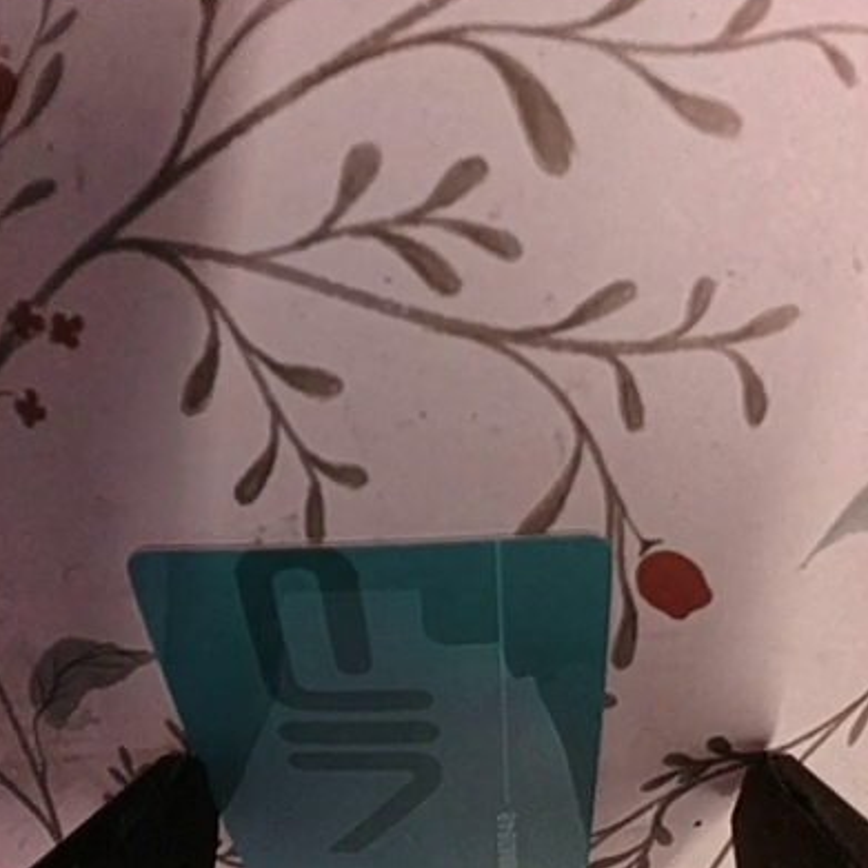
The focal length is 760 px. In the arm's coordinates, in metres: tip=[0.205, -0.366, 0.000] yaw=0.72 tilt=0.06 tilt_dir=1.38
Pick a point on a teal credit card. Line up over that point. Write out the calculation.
Teal credit card: pixel (394, 704)
Going straight down, the gripper lands at: (474, 795)
Offset right in the picture ≈ -0.010 m
Offset up in the picture ≈ 0.018 m
Picture right, in the arm's axes = (cos(yaw), sin(yaw)) = (cos(0.72), sin(0.72)) = (0.752, 0.659)
Picture up, in the arm's axes = (-sin(yaw), cos(yaw)) = (-0.659, 0.752)
Move = offset right × picture right + offset up × picture up = -0.010 × (0.752, 0.659) + 0.018 × (-0.659, 0.752) = (-0.019, 0.007) m
Target = tip + move = (0.205, -0.366) + (-0.019, 0.007) = (0.186, -0.359) m
Length of the move = √((-0.019)² + 0.007²) = 0.02025 m
Lined up before the move (within 0.02 m)? 0.02025 ≥ 0.02, so no
